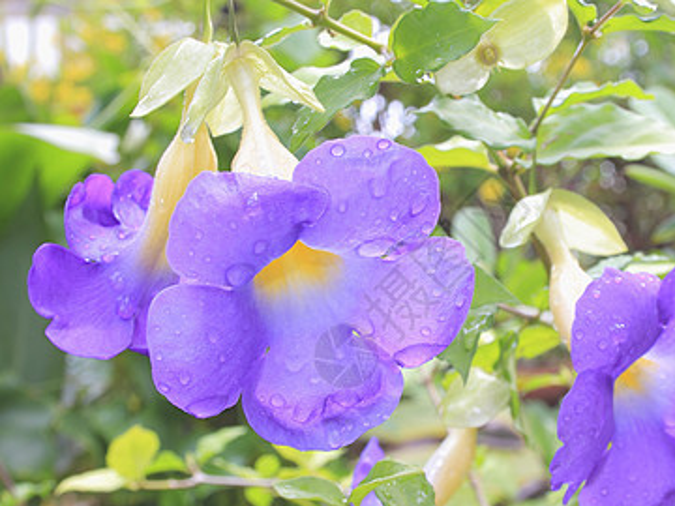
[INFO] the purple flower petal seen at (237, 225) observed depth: 17.7cm
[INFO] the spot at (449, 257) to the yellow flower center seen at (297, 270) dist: 2.8cm
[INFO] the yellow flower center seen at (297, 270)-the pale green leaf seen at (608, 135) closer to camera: the yellow flower center
